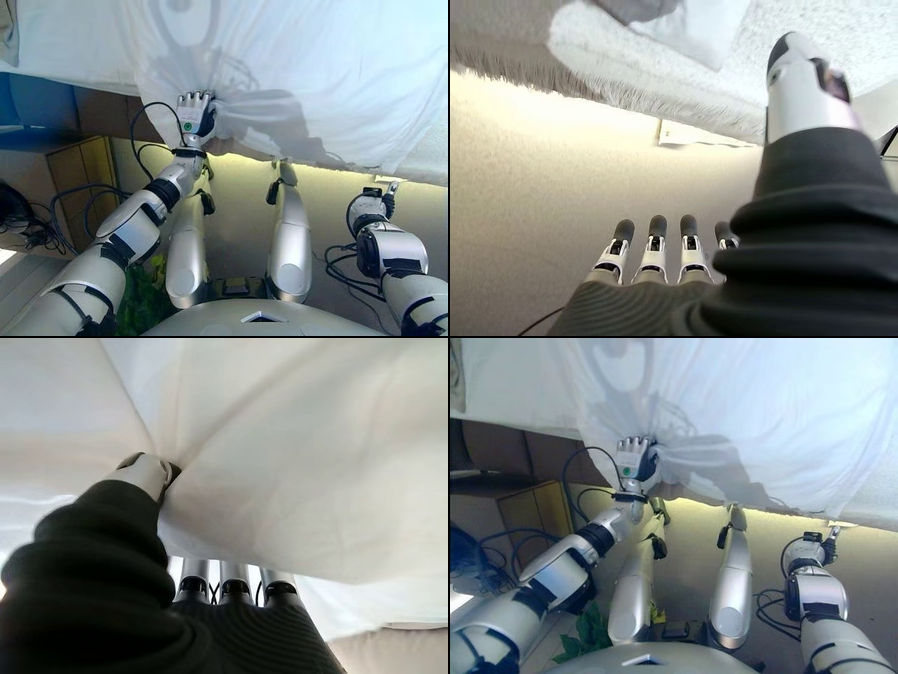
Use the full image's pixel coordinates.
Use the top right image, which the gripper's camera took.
- Compared with point (560, 99), is point (812, 87) closer to the camera?
- yes
- Find how much deeper point (711, 60) is than point (805, 68) in this image. Answer in meters.
- 0.154m
- Need the closer of point (725, 56) and point (710, 235) to the camera.
- point (725, 56)
- What's the distance to point (816, 80) from the camera position (meters)?
- 0.063m
- How far would I have to move to get from point (805, 68) to point (710, 235) in a straight line (meters)?
- 1.012m
